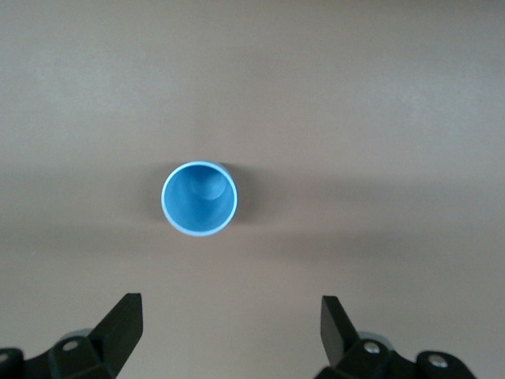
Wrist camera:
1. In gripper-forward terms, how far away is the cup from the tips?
25.9 centimetres or so.
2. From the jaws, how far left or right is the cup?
Just about 6.2 centimetres left.
